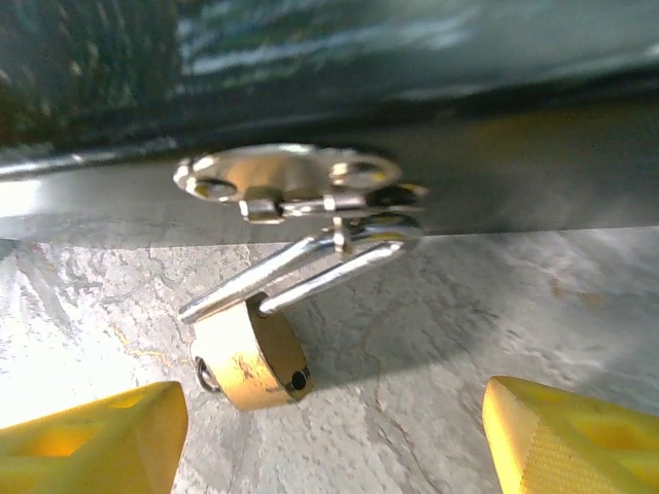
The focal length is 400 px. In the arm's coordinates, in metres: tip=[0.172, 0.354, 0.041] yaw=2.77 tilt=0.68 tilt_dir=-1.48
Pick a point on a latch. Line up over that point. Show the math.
Latch: at (283, 180)
Where the gripper would land: (361, 383)
Error right in the picture ≈ 0.014 m (measured parallel to the ground, though from here the point appears left of the landing spot)
Error up in the picture ≈ 0.035 m
Picture right, in the arm's axes = (cos(yaw), sin(yaw)) = (cos(2.77), sin(2.77)) = (-0.932, 0.363)
Picture up, in the arm's axes = (-sin(yaw), cos(yaw)) = (-0.363, -0.932)
Move = error right × picture right + error up × picture up = 0.014 × (-0.932, 0.363) + 0.035 × (-0.363, -0.932) = (-0.026, -0.028) m
Target = tip + move = (0.172, 0.354) + (-0.026, -0.028) = (0.146, 0.326) m
Distance to move = √((-0.026)² + (-0.028)²) = 0.038 m
Lined up before the move (within 0.02 m)? 0.038 ≥ 0.02, so no
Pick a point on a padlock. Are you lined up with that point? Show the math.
Padlock: at (250, 360)
Where the gripper would land: (361, 383)
Error right in the picture ≈ -0.023 m
Error up in the picture ≈ 0.008 m
Picture right, in the arm's axes = (cos(yaw), sin(yaw)) = (cos(2.77), sin(2.77)) = (-0.932, 0.363)
Picture up, in the arm's axes = (-sin(yaw), cos(yaw)) = (-0.363, -0.932)
Move = error right × picture right + error up × picture up = -0.023 × (-0.932, 0.363) + 0.008 × (-0.363, -0.932) = (0.019, -0.016) m
Target = tip + move = (0.172, 0.354) + (0.019, -0.016) = (0.191, 0.338) m
Distance to move = √(0.019² + (-0.016)²) = 0.025 m
Lined up (within 0.02 m)? 0.025 ≥ 0.02, so no
